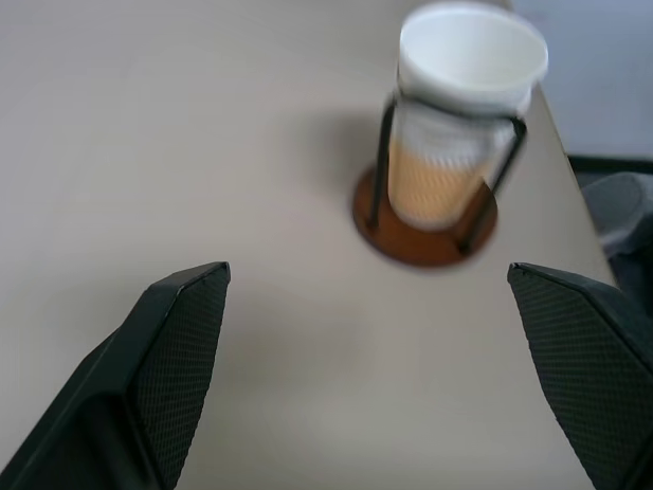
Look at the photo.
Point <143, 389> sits 6.0 centimetres from the camera.
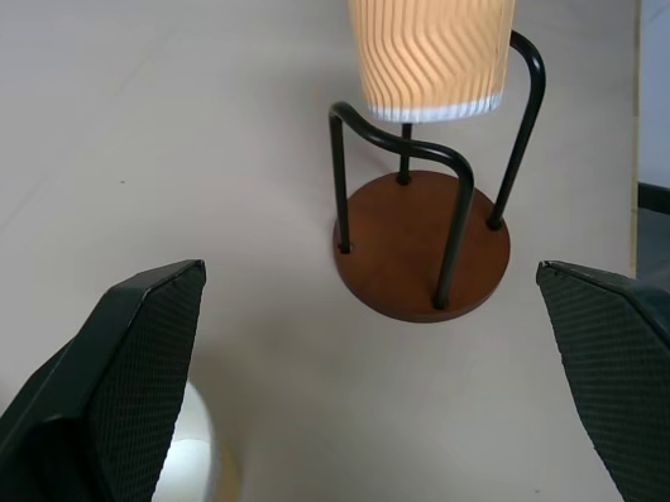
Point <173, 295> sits 8.6 centimetres from the camera.
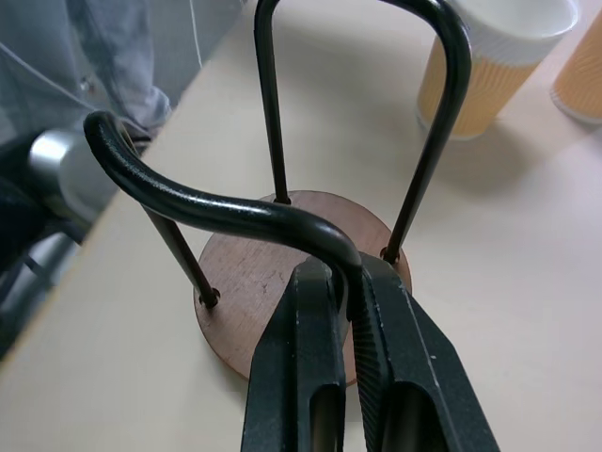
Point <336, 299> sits 7.9 centimetres from the camera.
